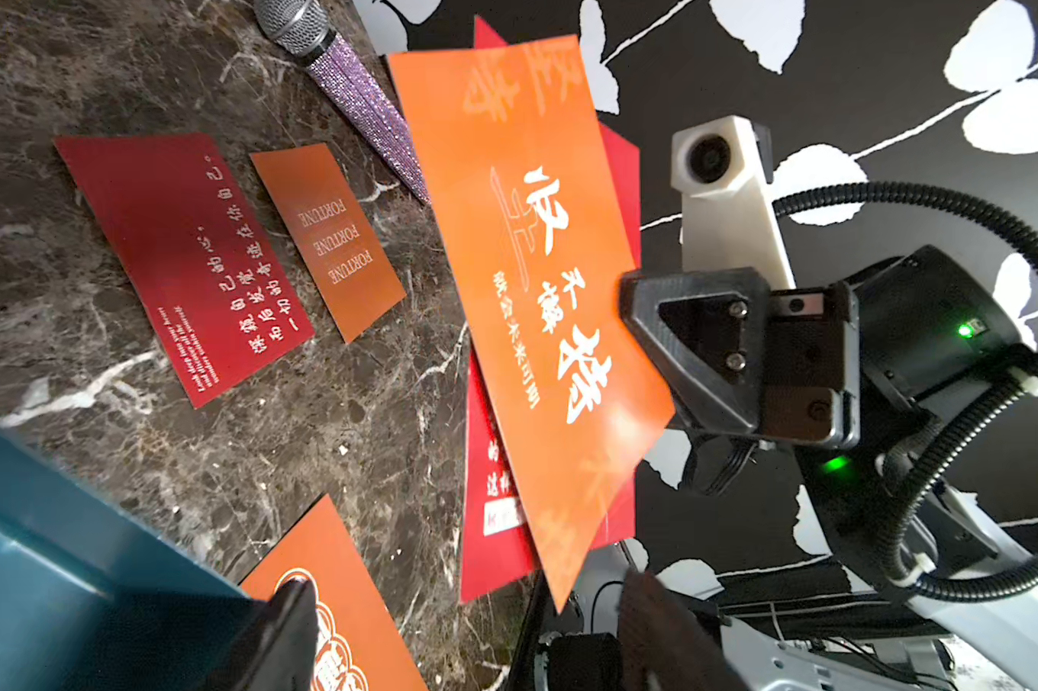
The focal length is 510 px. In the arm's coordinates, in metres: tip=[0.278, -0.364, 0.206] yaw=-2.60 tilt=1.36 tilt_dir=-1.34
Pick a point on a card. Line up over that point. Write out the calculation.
Card: pixel (176, 216)
Going straight down, the gripper lands at: (17, 685)
Offset right in the image ≈ -0.027 m (measured in the arm's xy plane; from this camera angle, the point appears right of the landing spot)
Offset up in the image ≈ 0.206 m
Image right, in the arm's axes = (cos(yaw), sin(yaw)) = (cos(-2.60), sin(-2.60)) = (-0.857, -0.516)
Image up, in the arm's axes = (-sin(yaw), cos(yaw)) = (0.516, -0.857)
Move = offset right · image right + offset up · image up = -0.027 · (-0.857, -0.516) + 0.206 · (0.516, -0.857) = (0.129, -0.163) m
New position = tip + move = (0.278, -0.364) + (0.129, -0.163) = (0.407, -0.527) m
Distance to move = √(0.129² + (-0.163)²) = 0.208 m
Lined up already (within 0.02 m)? 0.208 ≥ 0.02, so no
